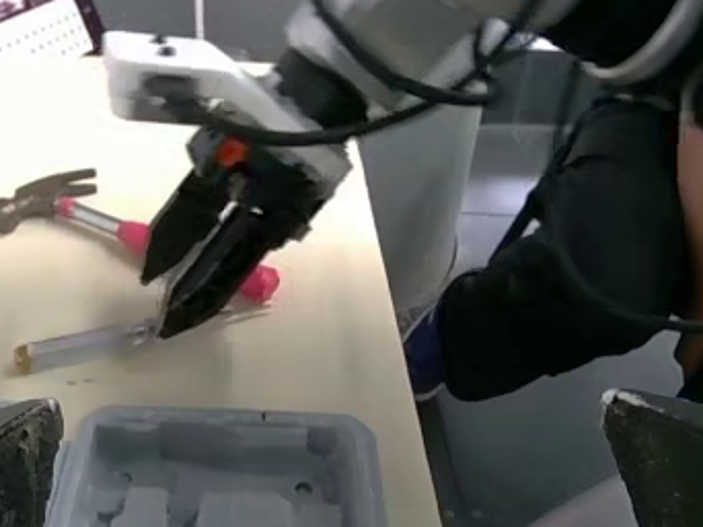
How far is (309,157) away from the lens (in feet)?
1.121

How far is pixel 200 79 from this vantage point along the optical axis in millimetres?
311

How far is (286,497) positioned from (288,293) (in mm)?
151

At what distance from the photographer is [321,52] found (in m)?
0.339

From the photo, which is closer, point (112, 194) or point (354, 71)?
point (354, 71)

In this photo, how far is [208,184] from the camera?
362 millimetres

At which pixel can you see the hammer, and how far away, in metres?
(60, 208), 0.470 metres

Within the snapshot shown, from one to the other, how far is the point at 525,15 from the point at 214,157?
13.3 cm

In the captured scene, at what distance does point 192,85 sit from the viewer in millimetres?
311

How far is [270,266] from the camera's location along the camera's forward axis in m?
0.443

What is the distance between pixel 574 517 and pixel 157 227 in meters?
0.263

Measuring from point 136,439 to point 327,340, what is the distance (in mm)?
114

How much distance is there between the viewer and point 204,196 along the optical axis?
37.0cm

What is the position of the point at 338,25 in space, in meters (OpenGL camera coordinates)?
(-0.006, 0.093, -0.332)

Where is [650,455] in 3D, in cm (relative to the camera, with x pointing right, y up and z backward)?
(3.4, -2.2, -9.5)

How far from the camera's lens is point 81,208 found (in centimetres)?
46.5

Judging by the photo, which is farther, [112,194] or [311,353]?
[112,194]

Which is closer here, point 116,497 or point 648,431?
point 648,431
